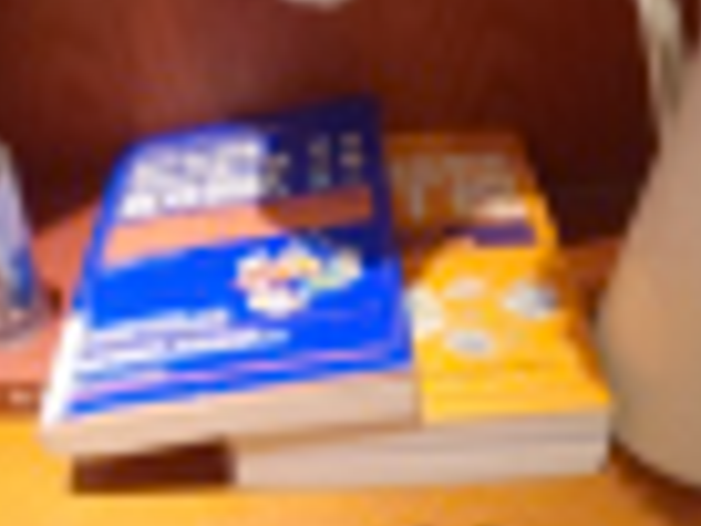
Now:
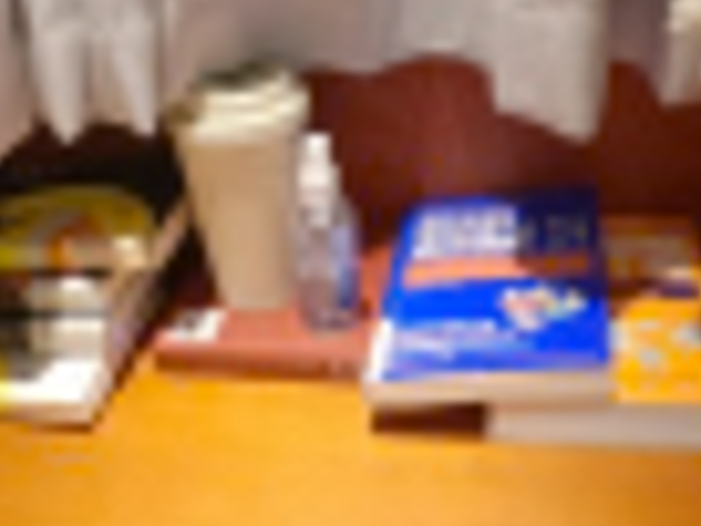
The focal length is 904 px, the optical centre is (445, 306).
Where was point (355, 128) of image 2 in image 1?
[35, 49]
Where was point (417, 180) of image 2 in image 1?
[128, 114]
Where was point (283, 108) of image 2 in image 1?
out of view
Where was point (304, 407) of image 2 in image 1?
out of view
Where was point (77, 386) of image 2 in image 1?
out of view
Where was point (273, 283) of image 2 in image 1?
out of view
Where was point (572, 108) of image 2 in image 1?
out of view
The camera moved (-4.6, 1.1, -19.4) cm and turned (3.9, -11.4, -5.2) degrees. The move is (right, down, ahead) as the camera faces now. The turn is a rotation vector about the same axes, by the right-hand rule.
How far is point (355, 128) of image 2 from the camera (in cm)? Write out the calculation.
Match in image 1: (35, 49)
Lens distortion: too large to triangulate
Estimated depth ~ 67.0 cm
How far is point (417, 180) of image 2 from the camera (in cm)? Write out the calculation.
Match in image 1: (128, 114)
Lens distortion: too large to triangulate
Estimated depth ~ 69.2 cm
